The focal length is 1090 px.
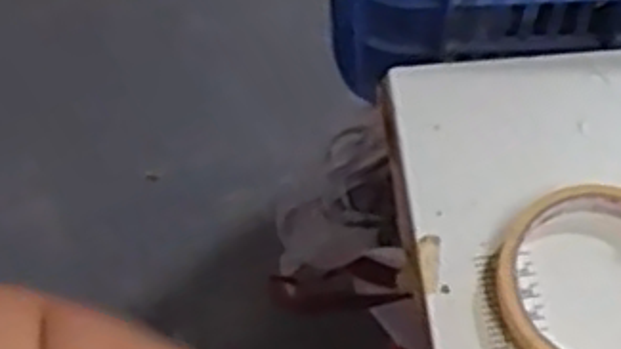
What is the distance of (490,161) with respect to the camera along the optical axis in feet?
1.604

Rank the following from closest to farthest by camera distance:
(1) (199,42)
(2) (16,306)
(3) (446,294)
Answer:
(2) (16,306), (3) (446,294), (1) (199,42)

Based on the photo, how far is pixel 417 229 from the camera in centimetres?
47.9

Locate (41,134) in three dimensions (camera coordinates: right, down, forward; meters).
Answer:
(-0.311, -0.047, 1.298)

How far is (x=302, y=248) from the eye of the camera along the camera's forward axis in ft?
3.535

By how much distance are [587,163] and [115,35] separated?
93.7 cm

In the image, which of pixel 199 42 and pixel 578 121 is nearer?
pixel 578 121

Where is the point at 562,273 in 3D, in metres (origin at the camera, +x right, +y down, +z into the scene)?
(0.110, 0.043, 0.467)

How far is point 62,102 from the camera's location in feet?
4.265

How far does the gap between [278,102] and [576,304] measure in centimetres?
82.8

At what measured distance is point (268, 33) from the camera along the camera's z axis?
1314 millimetres

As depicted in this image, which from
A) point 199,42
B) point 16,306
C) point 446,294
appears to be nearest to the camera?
point 16,306

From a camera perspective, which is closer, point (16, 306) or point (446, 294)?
point (16, 306)

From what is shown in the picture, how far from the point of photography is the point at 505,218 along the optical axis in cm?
47.6

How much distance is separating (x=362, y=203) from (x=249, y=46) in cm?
34.2

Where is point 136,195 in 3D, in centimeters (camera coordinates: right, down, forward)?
(-20.1, 2.4, 129.4)

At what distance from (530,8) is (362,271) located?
1.072 ft

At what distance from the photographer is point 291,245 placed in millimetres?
1079

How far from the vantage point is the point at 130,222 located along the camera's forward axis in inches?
51.19

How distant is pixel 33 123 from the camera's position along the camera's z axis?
4.267ft

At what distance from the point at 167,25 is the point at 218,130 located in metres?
0.165

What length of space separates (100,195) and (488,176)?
0.874 meters
